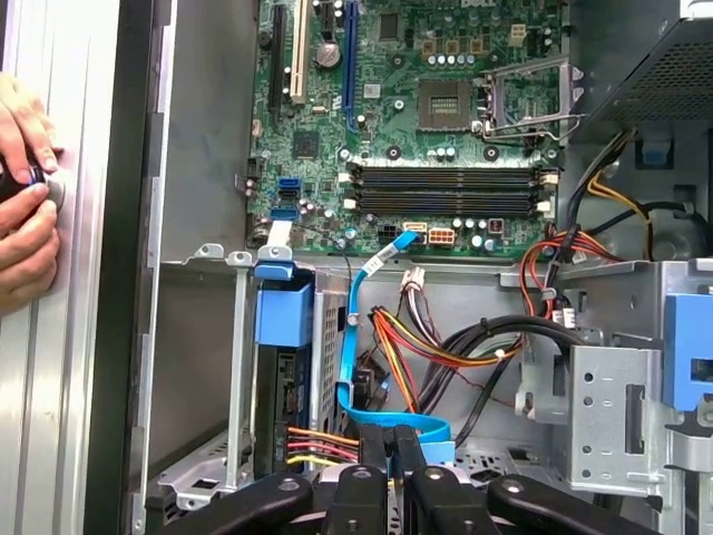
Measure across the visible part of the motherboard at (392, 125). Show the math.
Physical size ≈ 24.1 cm
Edges: (253, 120), (558, 131)
Apparent size = √((558 - 253)² + (131 - 120)²) = 305 px
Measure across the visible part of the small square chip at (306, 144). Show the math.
Physical size ≈ 2.3 cm
Edges: (306, 130), (306, 158)
Apparent size = 158 - 130 = 28 px
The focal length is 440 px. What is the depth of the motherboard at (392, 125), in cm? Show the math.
Distance from the camera = focal length · physical size / apparent size = 440 · 24.1 / 305 = 34.8 cm
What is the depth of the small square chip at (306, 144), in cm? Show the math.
Distance from the camera = focal length · physical size / apparent size = 440 · 2.3 / 28 = 36.1 cm
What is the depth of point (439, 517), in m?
0.09
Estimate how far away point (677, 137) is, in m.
0.33
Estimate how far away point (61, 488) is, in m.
0.41
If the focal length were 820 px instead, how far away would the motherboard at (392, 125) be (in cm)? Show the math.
Distance from the camera = focal length · physical size / apparent size = 820 · 24.1 / 305 = 64.8 cm
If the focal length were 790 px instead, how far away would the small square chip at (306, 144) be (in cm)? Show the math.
Distance from the camera = focal length · physical size / apparent size = 790 · 2.3 / 28 = 64.9 cm
